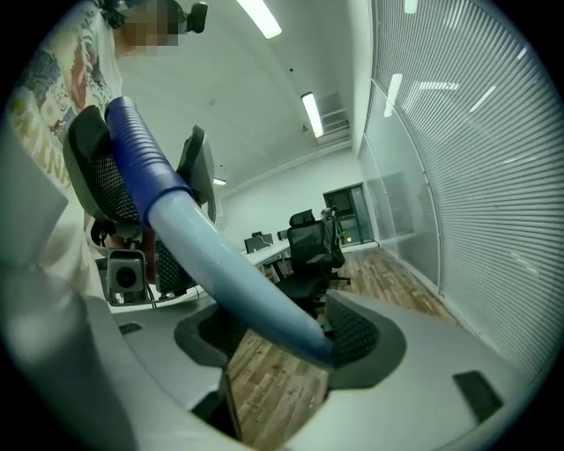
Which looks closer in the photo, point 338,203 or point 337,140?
point 337,140

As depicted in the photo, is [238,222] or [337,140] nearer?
[337,140]

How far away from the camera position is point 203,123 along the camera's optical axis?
2.120m

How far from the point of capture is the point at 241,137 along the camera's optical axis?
291.4 centimetres

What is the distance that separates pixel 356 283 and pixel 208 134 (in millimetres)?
4170

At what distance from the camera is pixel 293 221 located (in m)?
1.655

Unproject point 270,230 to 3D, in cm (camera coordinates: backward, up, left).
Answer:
(-438.9, -12.9, 50.3)

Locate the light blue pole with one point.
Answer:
(229, 273)

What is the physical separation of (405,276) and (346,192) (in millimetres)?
2868

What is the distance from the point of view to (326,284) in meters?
1.151

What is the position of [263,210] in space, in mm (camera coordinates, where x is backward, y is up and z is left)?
(-4410, 521, 716)

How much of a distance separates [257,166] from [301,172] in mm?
1510

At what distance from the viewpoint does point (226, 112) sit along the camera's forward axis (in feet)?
6.896

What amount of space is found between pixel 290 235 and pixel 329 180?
2724 millimetres

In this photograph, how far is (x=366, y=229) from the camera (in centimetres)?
365.5

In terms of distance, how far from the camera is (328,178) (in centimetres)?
364.3

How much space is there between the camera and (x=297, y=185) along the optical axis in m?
3.963

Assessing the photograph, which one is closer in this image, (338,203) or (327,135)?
(327,135)
